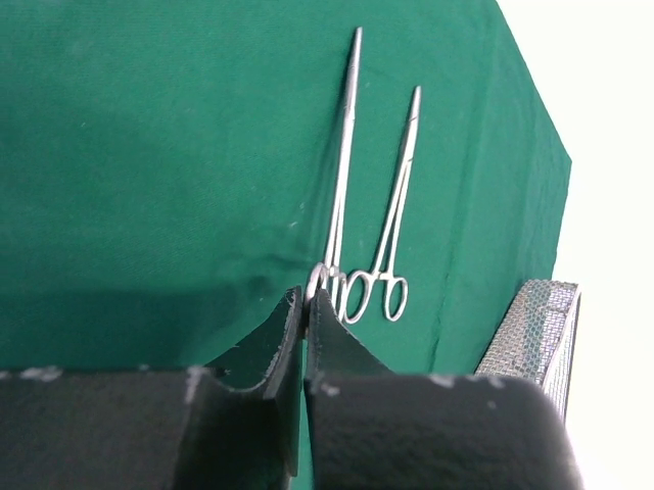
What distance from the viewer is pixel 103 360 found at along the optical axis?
0.117 metres

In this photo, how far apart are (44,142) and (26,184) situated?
0.037 feet

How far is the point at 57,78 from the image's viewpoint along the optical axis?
0.097 metres

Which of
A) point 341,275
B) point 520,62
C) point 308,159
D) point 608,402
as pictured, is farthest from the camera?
point 608,402

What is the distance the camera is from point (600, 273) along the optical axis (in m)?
0.743

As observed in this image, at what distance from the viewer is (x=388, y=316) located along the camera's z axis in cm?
24.7

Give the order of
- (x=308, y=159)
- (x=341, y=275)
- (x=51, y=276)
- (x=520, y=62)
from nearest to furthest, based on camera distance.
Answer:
(x=51, y=276), (x=308, y=159), (x=341, y=275), (x=520, y=62)

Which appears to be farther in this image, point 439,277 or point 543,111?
point 543,111

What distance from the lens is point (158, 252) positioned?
125mm

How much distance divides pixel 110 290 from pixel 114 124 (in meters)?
0.047

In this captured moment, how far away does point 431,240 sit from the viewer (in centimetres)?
28.2

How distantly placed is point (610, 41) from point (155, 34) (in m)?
0.611

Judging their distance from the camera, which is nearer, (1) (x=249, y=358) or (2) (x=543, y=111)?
(1) (x=249, y=358)

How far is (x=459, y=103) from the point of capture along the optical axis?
0.931 feet

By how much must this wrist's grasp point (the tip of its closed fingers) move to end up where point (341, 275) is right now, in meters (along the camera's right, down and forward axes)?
(0.013, -0.005, 0.047)

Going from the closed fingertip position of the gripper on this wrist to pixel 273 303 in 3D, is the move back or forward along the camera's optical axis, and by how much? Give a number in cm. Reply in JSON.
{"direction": "forward", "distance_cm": 1.9}

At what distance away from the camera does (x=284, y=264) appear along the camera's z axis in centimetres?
17.0

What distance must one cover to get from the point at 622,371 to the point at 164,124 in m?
0.876

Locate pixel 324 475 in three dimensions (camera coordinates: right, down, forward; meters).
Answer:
(0.000, 0.016, 0.028)

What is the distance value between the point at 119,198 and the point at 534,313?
0.464m

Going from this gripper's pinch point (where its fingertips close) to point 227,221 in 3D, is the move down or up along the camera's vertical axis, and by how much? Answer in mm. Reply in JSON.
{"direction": "up", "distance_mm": 27}

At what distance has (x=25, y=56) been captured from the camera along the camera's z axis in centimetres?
9.2

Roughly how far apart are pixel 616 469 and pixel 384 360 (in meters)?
0.746

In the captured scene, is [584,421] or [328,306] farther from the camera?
[584,421]

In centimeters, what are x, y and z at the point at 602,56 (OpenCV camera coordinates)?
(38.2, -26.6, 54.7)

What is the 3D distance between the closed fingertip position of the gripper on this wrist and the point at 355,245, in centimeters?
6.7

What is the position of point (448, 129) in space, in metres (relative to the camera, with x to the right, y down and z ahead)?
(0.085, -0.083, 0.277)
